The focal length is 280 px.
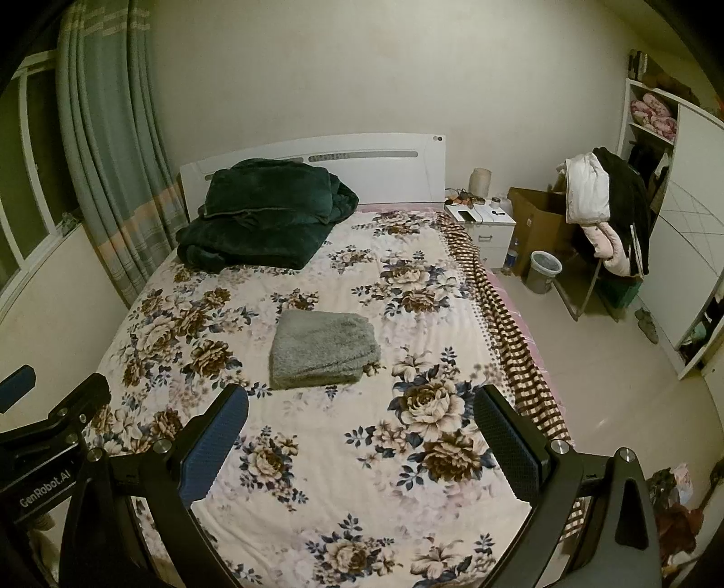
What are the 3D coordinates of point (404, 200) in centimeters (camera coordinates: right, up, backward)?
(30.2, 70.3, -174.0)

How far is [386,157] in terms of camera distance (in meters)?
1.58

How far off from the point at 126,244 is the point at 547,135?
289.5 centimetres

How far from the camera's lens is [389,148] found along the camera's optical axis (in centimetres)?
155.7

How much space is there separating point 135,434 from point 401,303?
108.0cm

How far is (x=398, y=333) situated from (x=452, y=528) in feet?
2.10

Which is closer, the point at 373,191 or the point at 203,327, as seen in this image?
the point at 203,327

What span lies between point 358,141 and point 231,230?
3.140ft

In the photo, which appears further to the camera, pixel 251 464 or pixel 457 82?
pixel 457 82

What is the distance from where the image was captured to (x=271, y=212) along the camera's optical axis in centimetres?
126.0

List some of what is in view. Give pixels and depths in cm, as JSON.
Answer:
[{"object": "nightstand", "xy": [480, 226], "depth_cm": 162.6}]

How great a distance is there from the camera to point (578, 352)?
138.0cm

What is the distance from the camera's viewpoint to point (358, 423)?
2.321ft

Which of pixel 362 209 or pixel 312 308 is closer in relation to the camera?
pixel 312 308

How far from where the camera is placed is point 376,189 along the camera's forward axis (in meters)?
1.68

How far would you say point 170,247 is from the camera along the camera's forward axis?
1.57 meters

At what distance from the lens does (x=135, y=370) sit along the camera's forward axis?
31.70 inches

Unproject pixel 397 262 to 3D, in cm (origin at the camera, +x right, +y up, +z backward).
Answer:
(17.6, 19.6, -123.1)
